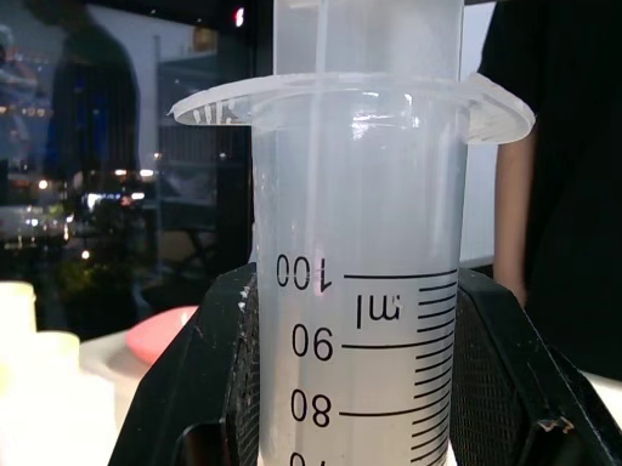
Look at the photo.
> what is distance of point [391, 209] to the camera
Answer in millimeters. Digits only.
71
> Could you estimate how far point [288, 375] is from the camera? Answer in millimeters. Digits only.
77
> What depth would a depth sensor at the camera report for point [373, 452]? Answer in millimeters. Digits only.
75
